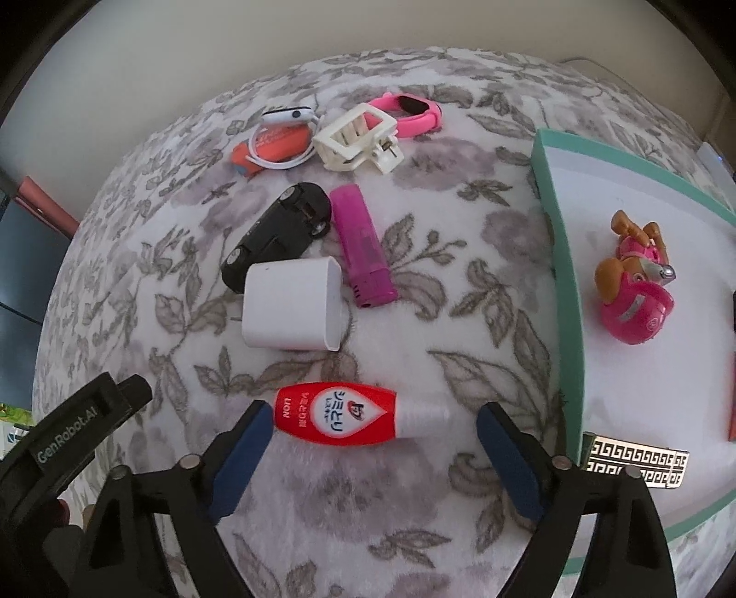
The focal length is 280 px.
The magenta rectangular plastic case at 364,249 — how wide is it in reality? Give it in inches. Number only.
0.8
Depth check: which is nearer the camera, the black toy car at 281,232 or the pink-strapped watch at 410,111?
black toy car
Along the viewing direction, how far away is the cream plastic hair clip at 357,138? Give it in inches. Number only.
6.3
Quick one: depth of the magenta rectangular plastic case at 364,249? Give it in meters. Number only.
0.141
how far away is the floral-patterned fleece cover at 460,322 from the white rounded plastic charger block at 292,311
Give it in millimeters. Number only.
77
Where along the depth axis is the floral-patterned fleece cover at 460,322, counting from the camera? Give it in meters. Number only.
0.130
